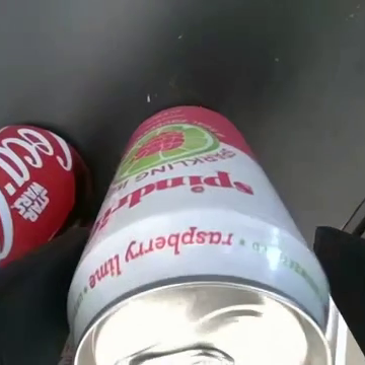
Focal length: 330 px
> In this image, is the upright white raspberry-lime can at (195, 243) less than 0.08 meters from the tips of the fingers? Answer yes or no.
Yes
